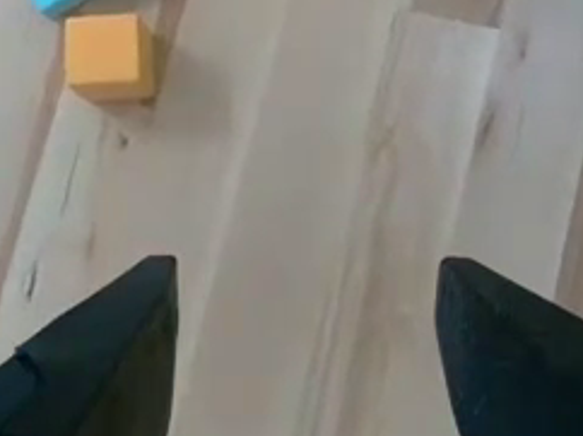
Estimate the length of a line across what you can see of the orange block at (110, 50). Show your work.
Real size ≈ 3.8 cm
Opposite edges: (110, 15), (110, 104)
Size in pixels = 104 - 15 = 89 px
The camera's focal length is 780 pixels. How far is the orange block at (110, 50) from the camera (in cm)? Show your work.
Distance from the camera = focal length · real size / size in pixels = 780 · 3.8 / 89 = 33.3 cm
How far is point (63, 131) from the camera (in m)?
0.35
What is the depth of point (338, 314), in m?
0.32
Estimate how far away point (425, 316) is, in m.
0.32
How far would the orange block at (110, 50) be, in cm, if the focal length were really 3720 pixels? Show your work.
Distance from the camera = focal length · real size / size in pixels = 3720 · 3.8 / 89 = 158.8 cm
